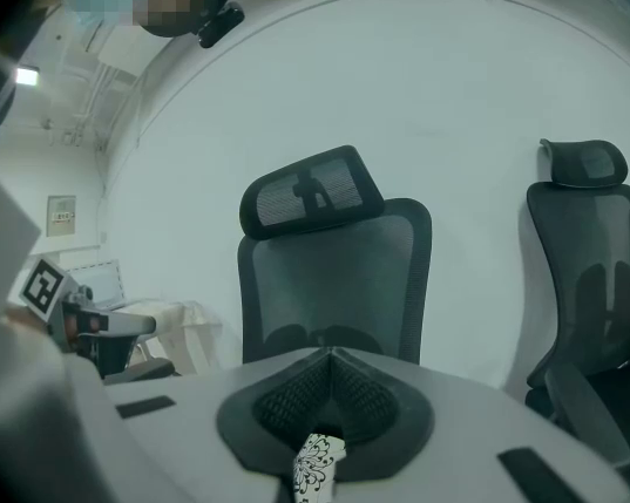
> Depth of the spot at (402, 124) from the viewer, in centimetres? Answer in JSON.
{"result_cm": 41.3}
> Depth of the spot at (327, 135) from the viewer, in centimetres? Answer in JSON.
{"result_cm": 49.8}
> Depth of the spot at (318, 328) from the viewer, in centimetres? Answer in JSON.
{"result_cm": 36.9}
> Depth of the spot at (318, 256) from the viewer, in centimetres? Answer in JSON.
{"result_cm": 42.2}
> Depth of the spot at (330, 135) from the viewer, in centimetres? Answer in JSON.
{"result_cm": 49.5}
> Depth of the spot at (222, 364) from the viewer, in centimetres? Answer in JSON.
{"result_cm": 76.3}
